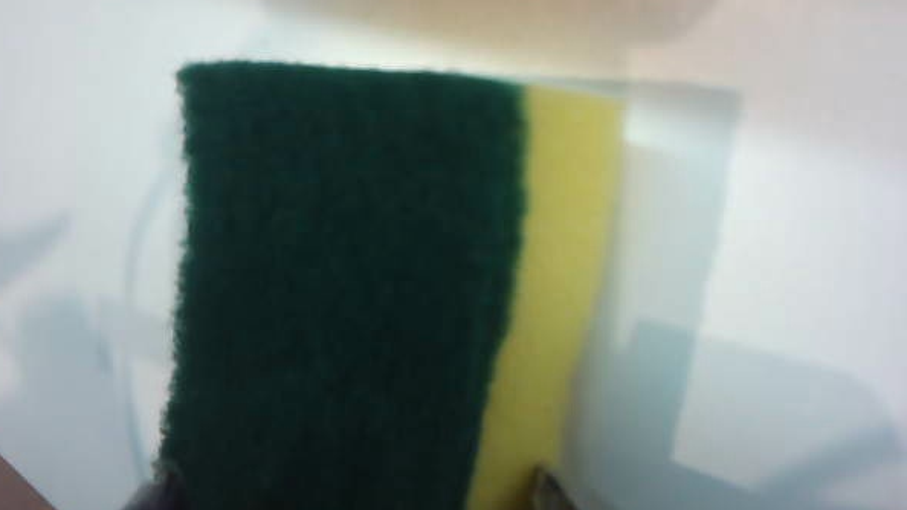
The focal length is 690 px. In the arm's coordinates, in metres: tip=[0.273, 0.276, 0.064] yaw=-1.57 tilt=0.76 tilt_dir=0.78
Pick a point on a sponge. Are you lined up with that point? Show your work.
Sponge: pixel (396, 238)
Spot straight below the gripper: (392, 459)
Error right in the image ~ 0.000 m
Error up in the image ~ 0.032 m
Image right, in the arm's axes = (cos(yaw), sin(yaw)) = (cos(-1.57), sin(-1.57)) = (0.001, -1.000)
Image up, in the arm's axes = (-sin(yaw), cos(yaw)) = (1.000, 0.001)
Move = error right * image right + error up * image up = 0.000 * (0.001, -1.000) + 0.032 * (1.000, 0.001) = (0.032, 0.000) m
Goal = tip + move = (0.273, 0.276) + (0.032, 0.000) = (0.305, 0.276) m
Distance to move = sqrt(0.032**2 + 0.000**2) = 0.032 m
Lined up (within 0.02 m)? 0.032 >= 0.02, so no
